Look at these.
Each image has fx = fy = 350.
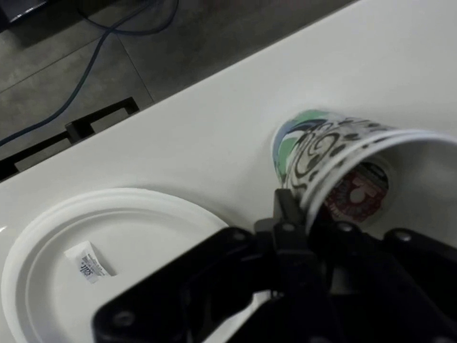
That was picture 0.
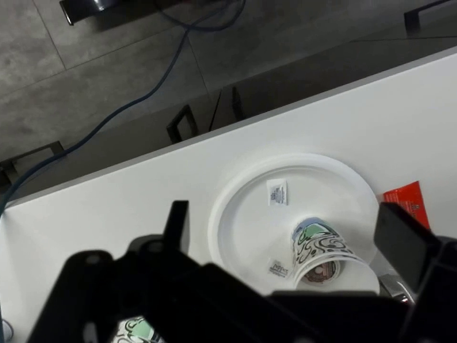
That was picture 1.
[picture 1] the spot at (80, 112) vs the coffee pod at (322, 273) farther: The spot at (80, 112)
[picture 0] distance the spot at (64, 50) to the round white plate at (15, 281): 1.00m
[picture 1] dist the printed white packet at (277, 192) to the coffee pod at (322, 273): 0.11m
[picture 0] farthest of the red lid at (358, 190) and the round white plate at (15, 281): The round white plate
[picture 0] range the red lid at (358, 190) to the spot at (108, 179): 0.19m
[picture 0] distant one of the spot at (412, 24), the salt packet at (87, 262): The salt packet at (87, 262)
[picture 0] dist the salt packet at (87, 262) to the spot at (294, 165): 0.21m
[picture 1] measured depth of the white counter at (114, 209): 0.48m
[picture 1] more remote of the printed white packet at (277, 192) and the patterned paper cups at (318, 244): The printed white packet
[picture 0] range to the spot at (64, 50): 1.11m
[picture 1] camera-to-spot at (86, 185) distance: 0.47m
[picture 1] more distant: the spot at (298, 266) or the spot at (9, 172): The spot at (9, 172)
